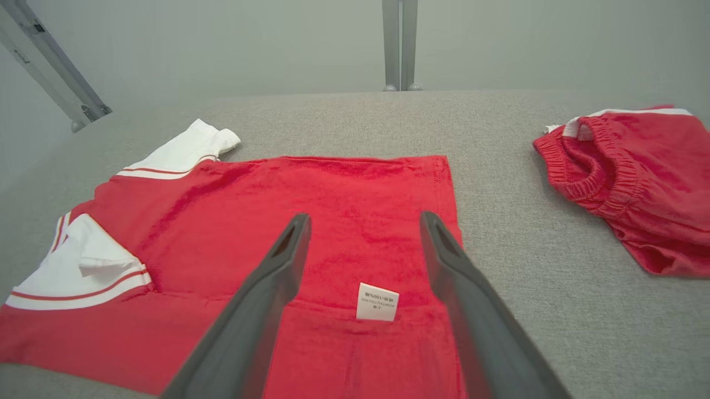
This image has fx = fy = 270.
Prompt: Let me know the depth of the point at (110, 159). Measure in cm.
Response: approx. 38.6 centimeters

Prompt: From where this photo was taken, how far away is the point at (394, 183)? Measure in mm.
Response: approx. 277 millimeters

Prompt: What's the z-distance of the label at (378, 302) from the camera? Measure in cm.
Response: approx. 17.7 centimeters

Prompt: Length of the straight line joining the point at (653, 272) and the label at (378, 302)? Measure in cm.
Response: approx. 21.1 centimeters

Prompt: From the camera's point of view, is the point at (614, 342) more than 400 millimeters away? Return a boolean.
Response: false

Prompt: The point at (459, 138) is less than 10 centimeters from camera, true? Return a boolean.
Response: false

